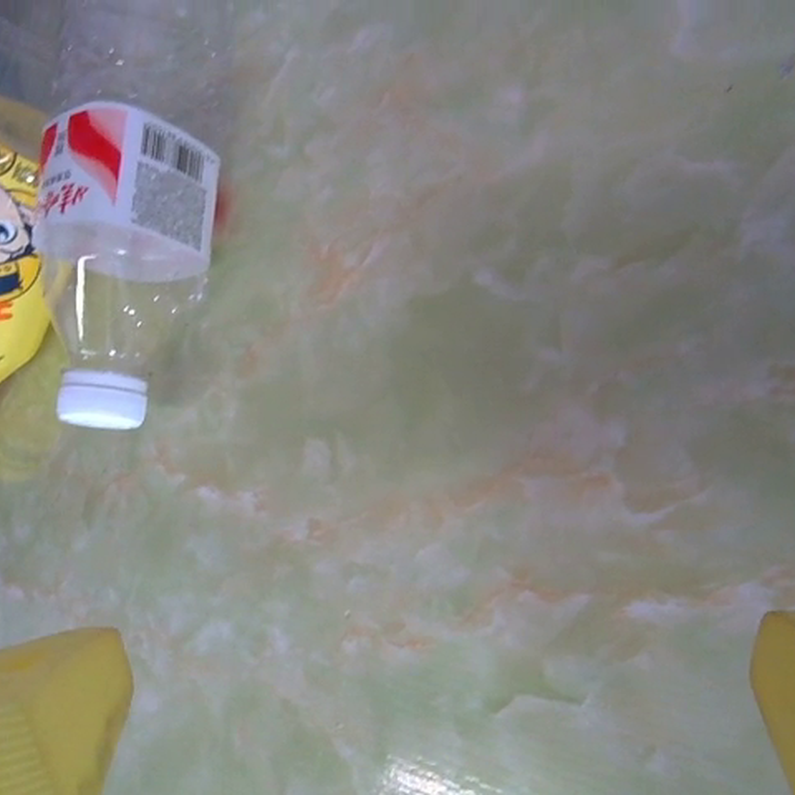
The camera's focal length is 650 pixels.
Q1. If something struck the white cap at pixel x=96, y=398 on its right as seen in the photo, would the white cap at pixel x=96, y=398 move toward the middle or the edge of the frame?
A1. the edge

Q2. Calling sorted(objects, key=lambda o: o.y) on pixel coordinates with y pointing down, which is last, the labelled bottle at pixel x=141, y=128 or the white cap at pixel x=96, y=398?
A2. the white cap

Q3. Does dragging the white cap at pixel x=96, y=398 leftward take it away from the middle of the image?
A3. yes

